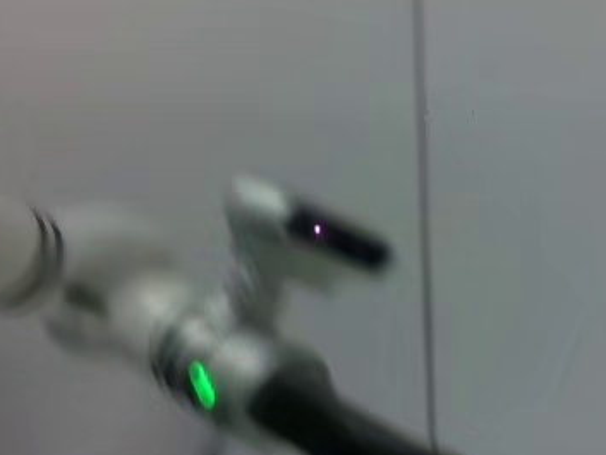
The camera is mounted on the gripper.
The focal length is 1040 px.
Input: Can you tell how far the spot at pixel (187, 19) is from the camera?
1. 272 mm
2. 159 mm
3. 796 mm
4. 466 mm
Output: 3
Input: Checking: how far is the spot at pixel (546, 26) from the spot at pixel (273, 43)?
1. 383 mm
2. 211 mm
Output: 2
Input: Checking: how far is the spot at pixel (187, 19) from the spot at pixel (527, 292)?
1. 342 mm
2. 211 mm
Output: 1
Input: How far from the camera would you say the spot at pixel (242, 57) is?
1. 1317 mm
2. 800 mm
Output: 2
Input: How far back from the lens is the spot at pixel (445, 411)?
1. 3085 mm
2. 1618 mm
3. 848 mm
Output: 3
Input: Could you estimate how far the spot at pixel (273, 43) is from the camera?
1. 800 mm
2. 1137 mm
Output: 1
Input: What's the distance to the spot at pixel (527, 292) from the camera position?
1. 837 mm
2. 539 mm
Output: 1
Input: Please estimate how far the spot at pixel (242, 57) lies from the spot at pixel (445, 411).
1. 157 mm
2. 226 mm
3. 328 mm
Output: 3
